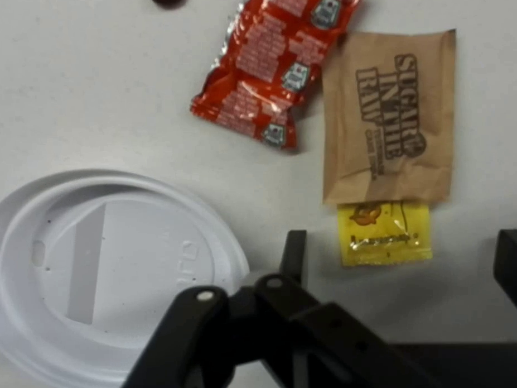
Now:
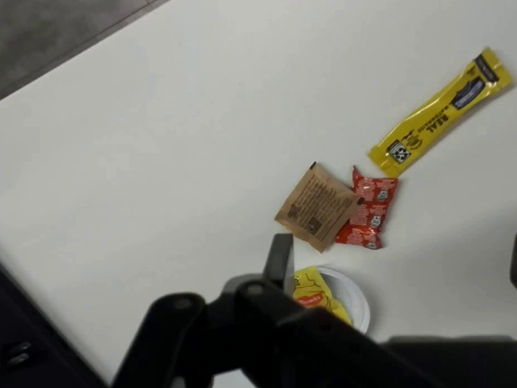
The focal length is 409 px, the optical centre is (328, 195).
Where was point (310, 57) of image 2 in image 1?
out of view
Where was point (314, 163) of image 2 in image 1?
out of view
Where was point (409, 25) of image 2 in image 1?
out of view
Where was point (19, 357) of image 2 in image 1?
out of view
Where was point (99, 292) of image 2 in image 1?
out of view
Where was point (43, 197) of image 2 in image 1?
out of view
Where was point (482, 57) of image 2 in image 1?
out of view
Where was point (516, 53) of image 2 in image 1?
out of view
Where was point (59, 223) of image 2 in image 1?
out of view
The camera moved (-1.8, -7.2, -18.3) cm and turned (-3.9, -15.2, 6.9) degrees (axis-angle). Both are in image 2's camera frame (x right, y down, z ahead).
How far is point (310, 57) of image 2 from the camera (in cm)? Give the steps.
Same point in image 1: out of view, so can't triangulate
Depth by eye ~ 28.6 cm
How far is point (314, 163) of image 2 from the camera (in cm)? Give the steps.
Same point in image 1: out of view, so can't triangulate
Depth by eye ~ 31.2 cm
